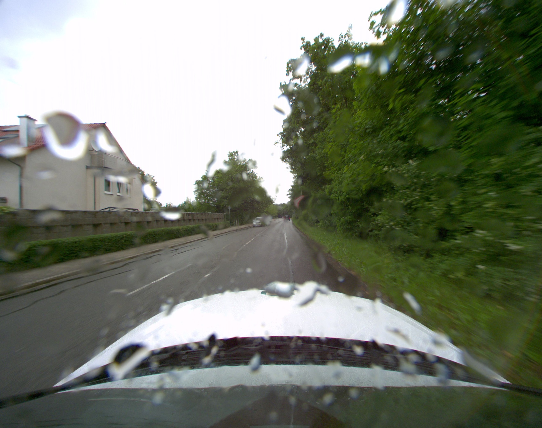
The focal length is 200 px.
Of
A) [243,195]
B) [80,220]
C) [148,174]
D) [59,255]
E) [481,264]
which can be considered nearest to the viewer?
[481,264]

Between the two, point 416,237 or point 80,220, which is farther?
point 80,220

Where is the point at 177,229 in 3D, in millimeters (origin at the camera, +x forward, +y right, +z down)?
(15526, -7459, 1287)

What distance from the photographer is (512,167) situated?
294 cm

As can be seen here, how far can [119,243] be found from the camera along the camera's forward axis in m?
10.3

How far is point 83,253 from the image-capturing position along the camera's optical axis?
8.53m

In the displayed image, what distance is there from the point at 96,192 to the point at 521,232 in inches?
854

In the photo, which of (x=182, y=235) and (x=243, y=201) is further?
(x=243, y=201)

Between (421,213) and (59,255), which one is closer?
(421,213)

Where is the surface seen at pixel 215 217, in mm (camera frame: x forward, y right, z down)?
(26170, -7661, 614)

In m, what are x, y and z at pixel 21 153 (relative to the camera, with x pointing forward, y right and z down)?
(11.85, -14.80, -3.43)

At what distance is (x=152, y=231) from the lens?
1288 centimetres

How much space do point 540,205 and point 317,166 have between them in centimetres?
1096

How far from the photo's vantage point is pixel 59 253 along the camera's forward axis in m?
7.65

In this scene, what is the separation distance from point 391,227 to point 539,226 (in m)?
3.04

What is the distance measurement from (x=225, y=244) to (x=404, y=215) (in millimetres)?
9077

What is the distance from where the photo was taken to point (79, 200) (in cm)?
1534

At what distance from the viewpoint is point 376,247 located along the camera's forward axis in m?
6.25

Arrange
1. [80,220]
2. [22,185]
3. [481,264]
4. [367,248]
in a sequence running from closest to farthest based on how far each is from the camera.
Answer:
[481,264], [367,248], [80,220], [22,185]

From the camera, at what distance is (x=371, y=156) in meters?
5.78

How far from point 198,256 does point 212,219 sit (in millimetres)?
18160

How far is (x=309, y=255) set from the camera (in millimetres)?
7388

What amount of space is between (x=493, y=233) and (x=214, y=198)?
4002 centimetres
